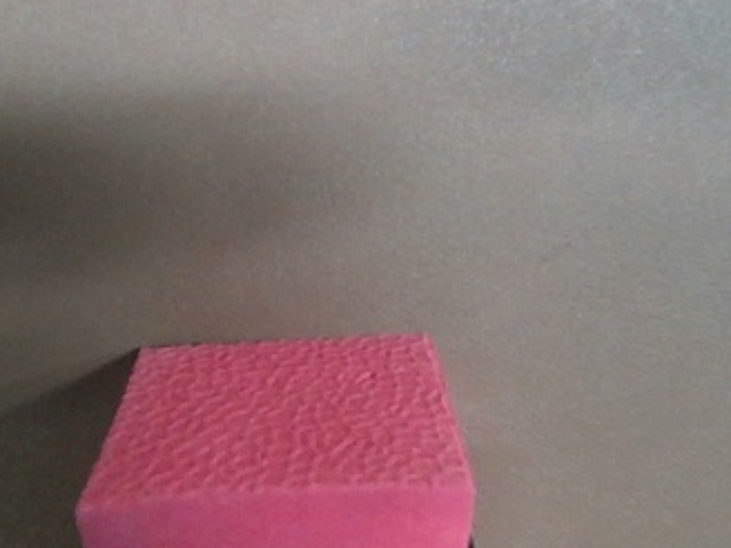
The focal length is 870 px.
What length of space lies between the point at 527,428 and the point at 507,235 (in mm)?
44

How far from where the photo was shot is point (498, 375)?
18.7 cm

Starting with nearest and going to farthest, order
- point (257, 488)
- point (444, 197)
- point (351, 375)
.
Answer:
point (257, 488), point (351, 375), point (444, 197)

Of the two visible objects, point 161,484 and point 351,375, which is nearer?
point 161,484

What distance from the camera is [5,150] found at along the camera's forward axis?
16.9cm

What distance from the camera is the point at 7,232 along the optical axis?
0.174 m

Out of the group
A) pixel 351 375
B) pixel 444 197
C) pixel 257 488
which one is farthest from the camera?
pixel 444 197

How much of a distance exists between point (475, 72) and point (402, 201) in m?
0.029

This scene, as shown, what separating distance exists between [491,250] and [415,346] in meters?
0.026

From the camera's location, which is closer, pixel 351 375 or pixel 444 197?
pixel 351 375

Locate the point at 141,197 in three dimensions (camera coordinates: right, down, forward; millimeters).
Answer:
(-45, -16, 173)

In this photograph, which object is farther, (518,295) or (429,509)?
(518,295)

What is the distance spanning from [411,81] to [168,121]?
0.159 feet

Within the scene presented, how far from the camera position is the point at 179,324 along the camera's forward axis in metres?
0.181

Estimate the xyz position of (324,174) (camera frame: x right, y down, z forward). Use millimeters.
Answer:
(-8, -20, 173)

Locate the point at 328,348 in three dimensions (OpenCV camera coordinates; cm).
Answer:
(-0.7, 1.4, 16.9)

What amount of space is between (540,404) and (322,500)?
0.081 meters

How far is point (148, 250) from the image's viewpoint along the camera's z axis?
176 millimetres

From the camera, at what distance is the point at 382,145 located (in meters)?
0.171

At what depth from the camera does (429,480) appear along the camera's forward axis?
123 mm

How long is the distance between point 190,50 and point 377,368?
7.1 centimetres

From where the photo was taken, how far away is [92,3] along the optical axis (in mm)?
162

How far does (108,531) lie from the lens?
0.396 feet
